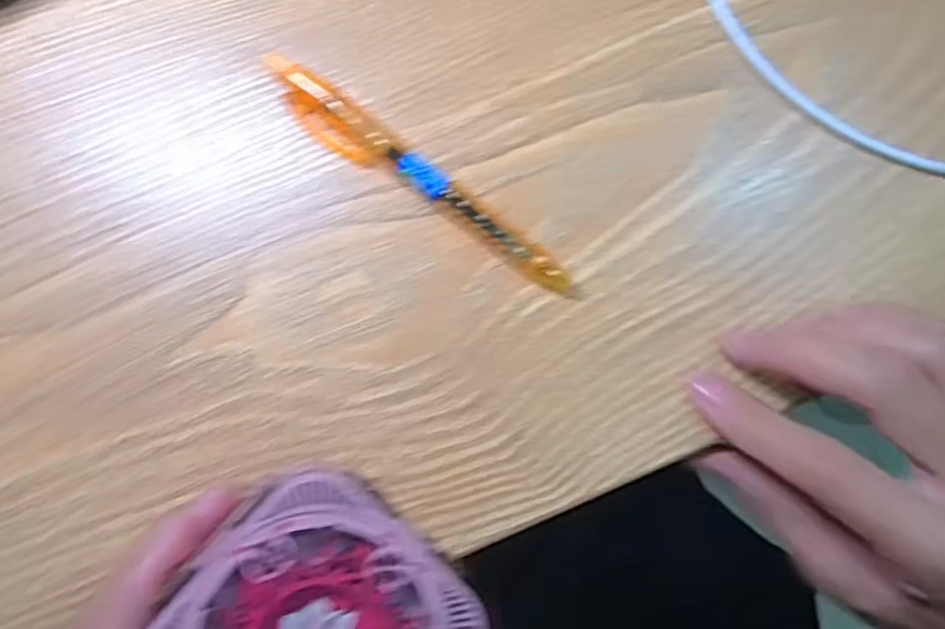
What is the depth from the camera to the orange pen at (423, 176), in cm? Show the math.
Opposite edges: (268, 61), (570, 297)
Actual size across the view ≈ 14.0 cm
Size in the image = √((570 − 268)² + (297 − 61)²) = 383 px
Focal length ≈ 730 px
Depth = focal length × actual size ÷ size in the image = 730 × 14.0 ÷ 383 = 26.7 cm
